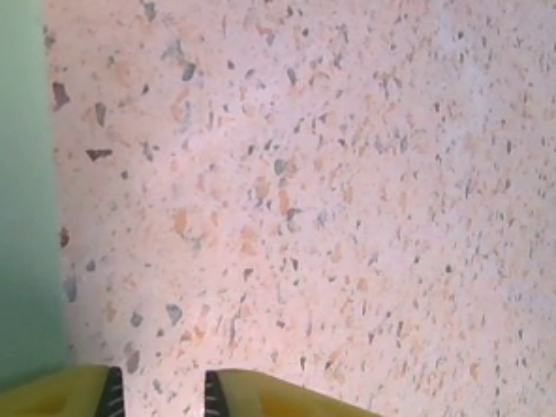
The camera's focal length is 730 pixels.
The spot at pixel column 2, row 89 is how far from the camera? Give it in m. approximately 0.082 m
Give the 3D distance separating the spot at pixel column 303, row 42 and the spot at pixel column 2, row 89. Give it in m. approximately 0.063 m
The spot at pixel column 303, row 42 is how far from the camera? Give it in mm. approximately 131 mm
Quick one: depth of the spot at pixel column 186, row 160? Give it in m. approximately 0.110 m
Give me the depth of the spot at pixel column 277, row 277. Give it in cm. approximately 13.2 cm
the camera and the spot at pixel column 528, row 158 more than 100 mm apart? yes
